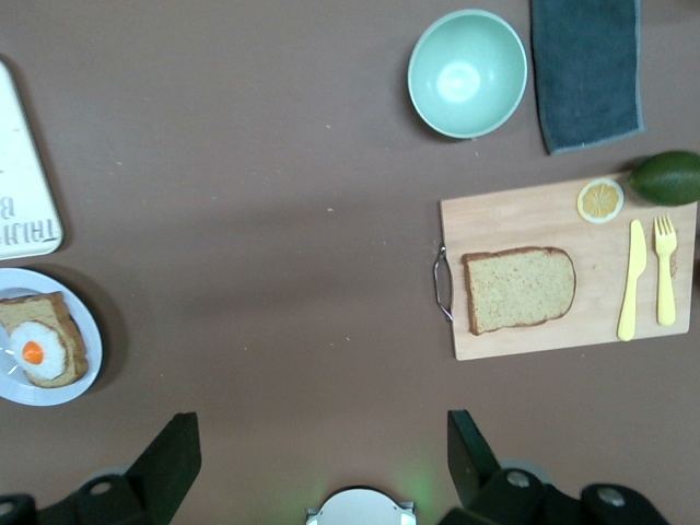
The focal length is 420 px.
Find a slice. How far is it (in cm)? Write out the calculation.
Pixel: (521, 287)
Edge pixels: (468, 295), (574, 282)
Size in pixels = √((574 − 468)² + (295 − 282)²) = 107 px
Real size ≈ 14.9 cm
Distance from the camera = focal length × real size ÷ size in pixels = 420 × 14.9 ÷ 107 = 58.5 cm
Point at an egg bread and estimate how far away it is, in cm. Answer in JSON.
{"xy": [47, 308], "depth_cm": 57.7}
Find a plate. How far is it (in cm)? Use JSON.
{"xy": [18, 281], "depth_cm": 58.6}
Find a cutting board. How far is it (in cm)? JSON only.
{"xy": [538, 216], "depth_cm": 56.0}
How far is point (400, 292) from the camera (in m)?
0.603
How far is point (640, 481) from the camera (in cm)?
67.9
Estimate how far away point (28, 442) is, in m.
0.699
